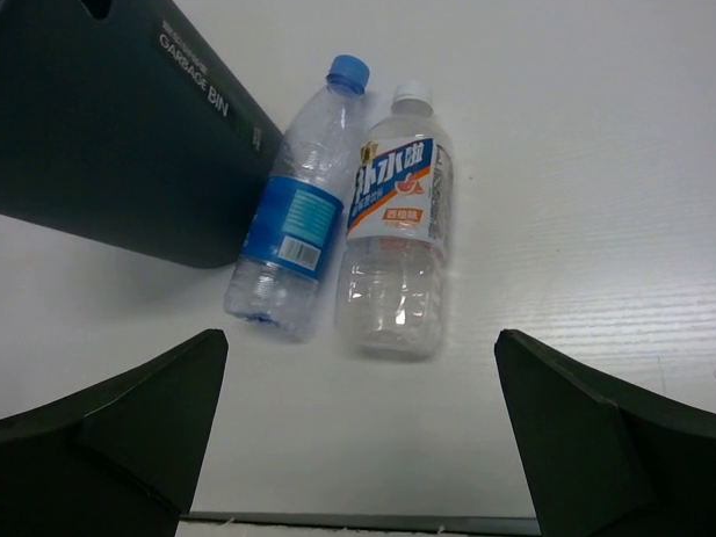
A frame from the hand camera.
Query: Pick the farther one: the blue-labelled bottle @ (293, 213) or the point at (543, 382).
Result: The blue-labelled bottle @ (293, 213)
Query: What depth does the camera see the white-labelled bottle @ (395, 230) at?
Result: 0.292 m
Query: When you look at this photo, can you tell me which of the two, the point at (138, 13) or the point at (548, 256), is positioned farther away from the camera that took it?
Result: The point at (548, 256)
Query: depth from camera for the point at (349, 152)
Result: 0.358 m
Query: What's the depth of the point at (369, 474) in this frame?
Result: 0.320 m
